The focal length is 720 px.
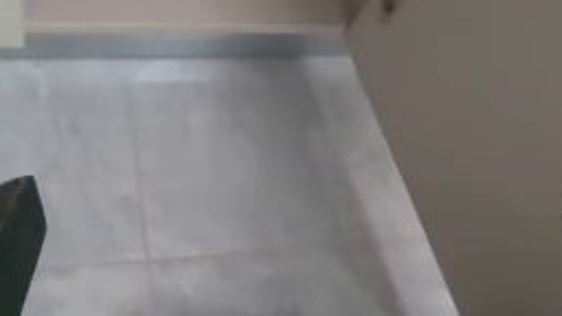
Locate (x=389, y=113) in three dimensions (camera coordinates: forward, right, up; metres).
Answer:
(0.842, 0.124, 0.050)

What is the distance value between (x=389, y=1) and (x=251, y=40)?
0.599ft

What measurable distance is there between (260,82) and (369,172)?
0.192 meters

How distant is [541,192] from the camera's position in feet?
2.089

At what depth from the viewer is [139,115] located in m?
0.907

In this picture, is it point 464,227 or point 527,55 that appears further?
point 464,227

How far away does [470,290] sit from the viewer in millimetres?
750

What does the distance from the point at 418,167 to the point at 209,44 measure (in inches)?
12.13

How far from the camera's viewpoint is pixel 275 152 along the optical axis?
37.24 inches

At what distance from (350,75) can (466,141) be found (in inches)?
13.02

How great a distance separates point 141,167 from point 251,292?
0.206m

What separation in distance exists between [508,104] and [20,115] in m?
0.557

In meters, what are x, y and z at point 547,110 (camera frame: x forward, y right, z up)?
(0.620, 0.225, 0.039)

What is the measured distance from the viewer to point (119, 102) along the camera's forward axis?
0.905 metres

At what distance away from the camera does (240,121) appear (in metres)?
0.948

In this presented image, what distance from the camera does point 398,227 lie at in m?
0.961

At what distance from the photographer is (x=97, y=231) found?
83.6 centimetres

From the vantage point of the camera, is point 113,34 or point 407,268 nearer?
point 113,34

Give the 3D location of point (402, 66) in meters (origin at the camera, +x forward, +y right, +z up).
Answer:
(0.807, 0.133, 0.099)

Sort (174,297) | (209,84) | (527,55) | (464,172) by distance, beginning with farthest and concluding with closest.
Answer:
1. (209,84)
2. (174,297)
3. (464,172)
4. (527,55)

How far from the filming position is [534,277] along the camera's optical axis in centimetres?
65.9

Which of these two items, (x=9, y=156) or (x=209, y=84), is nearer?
(x=9, y=156)

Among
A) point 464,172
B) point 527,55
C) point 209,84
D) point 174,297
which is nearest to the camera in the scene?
point 527,55
